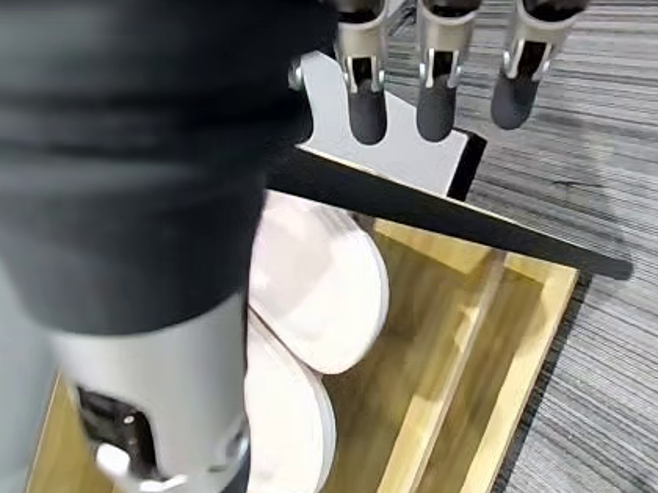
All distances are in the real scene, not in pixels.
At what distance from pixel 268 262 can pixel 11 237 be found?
290 millimetres

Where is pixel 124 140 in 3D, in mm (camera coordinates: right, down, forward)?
(-20, -11, 49)

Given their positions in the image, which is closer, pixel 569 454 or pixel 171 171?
pixel 171 171

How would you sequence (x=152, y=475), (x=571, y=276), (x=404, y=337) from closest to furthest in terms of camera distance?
(x=152, y=475)
(x=404, y=337)
(x=571, y=276)

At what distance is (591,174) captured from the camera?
646mm

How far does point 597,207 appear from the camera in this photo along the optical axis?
2.088ft

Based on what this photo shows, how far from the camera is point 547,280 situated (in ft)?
1.905

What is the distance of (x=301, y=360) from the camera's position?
1.029 ft

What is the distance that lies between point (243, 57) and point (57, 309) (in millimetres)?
37

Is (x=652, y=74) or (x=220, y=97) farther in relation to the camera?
(x=652, y=74)

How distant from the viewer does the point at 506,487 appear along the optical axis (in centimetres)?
67.9

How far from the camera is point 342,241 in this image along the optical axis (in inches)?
11.70

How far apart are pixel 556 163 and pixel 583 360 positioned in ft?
0.880

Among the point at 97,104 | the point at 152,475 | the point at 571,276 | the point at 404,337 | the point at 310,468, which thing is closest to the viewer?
the point at 97,104

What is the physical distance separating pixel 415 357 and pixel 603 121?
429 millimetres

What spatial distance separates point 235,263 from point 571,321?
67.5 cm

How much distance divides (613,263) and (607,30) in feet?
1.067

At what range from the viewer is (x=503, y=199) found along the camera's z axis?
2.393 feet

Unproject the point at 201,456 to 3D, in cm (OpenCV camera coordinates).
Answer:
(-2.0, 3.3, 7.8)

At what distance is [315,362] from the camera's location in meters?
0.300

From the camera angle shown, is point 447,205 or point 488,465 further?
point 488,465

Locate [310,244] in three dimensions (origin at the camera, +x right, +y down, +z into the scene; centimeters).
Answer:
(-1.1, -0.1, 31.7)

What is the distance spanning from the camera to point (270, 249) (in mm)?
345
